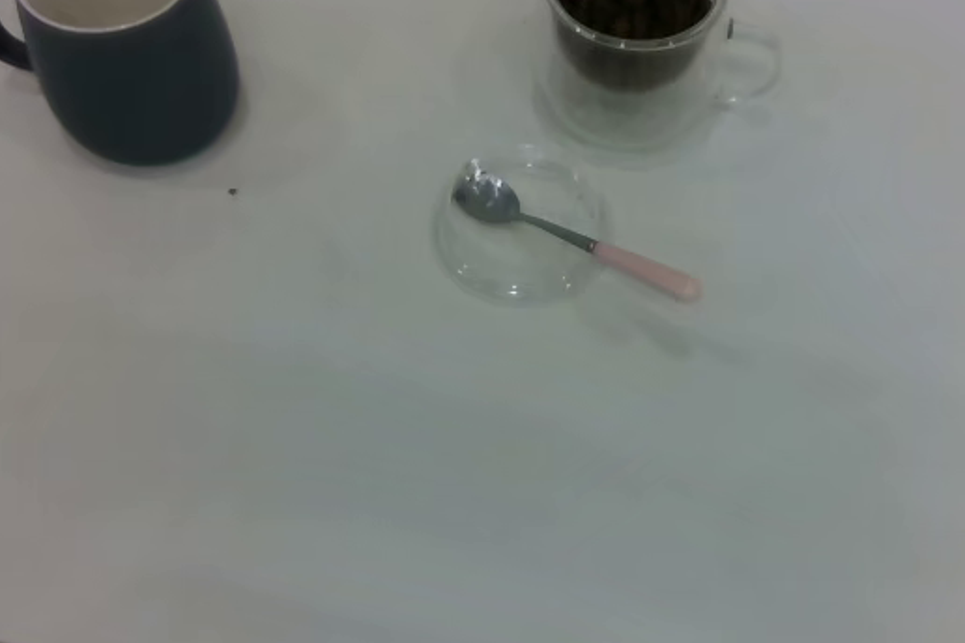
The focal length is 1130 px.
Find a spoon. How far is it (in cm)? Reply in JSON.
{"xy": [485, 197], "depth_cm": 56.2}
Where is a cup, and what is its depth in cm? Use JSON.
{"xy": [128, 47], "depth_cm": 50.4}
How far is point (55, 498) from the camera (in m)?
0.483
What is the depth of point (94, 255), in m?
0.537
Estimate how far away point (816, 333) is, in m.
0.539
